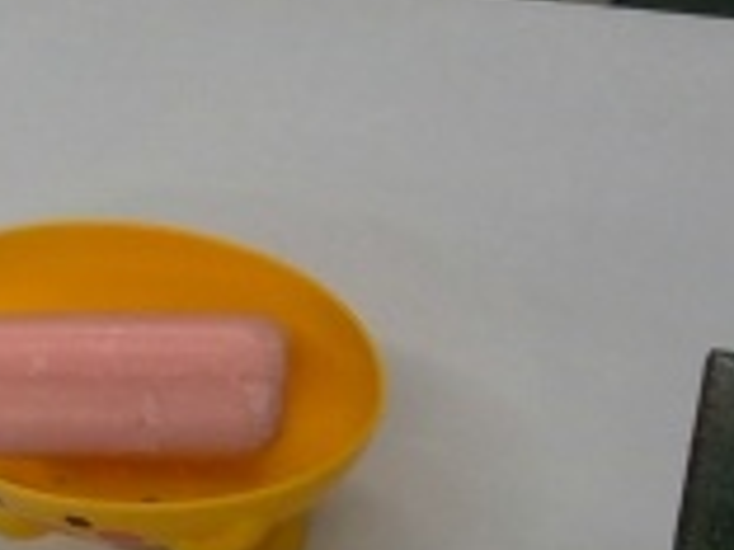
Q1. At what distance from the camera does the soap bar at 105,387 appear? Use cm. Roughly is fine.
A1. Roughly 19cm.

Q2. At what distance from the camera does the bowl at 345,416 appear? Use cm. Roughly is fine.
A2. Roughly 21cm.

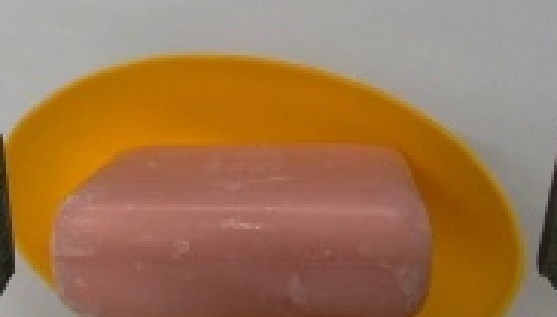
Q3. At what distance from the camera does the yellow-orange oval dish at 476,217 appear? Use cm. Roughly is fine.
A3. Roughly 15cm.

Q4. At what distance from the camera does the spot at 19,25 appear? Use cm. Roughly is fine.
A4. Roughly 26cm.

